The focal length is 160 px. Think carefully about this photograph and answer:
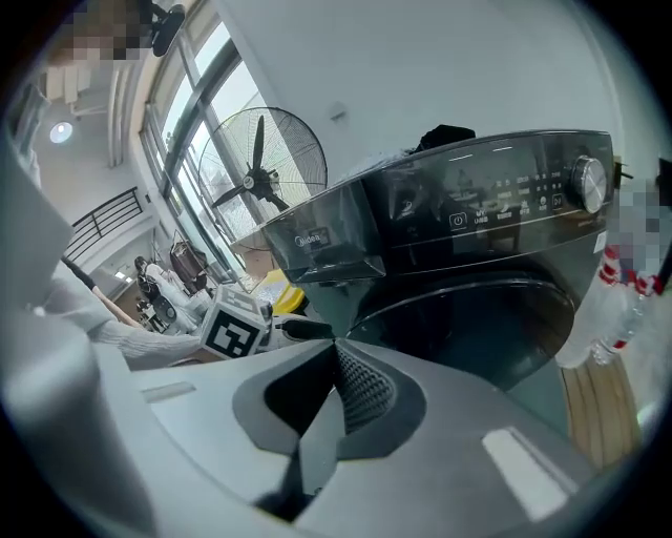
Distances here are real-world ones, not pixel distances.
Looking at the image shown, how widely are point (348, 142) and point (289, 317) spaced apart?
0.945m

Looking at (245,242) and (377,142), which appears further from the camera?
(245,242)

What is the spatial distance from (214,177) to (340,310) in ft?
8.039

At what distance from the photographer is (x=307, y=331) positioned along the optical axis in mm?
284

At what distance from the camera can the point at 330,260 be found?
226mm

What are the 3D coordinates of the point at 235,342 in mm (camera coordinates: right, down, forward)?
(-120, 95, 162)

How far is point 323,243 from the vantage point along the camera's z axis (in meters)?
0.214

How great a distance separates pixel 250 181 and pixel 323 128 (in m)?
0.524

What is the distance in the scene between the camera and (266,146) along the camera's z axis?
27.69 inches

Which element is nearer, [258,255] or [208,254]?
[258,255]

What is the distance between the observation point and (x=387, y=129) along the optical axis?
0.662 m

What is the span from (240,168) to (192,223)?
1.949 meters

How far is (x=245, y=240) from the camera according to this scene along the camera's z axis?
3.934 ft

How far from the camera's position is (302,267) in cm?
25.9

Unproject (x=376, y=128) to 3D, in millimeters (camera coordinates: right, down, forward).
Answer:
(222, -717, 678)

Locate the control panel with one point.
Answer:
[515,194]

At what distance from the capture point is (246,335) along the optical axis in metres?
0.166

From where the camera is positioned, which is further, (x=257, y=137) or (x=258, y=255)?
(x=258, y=255)
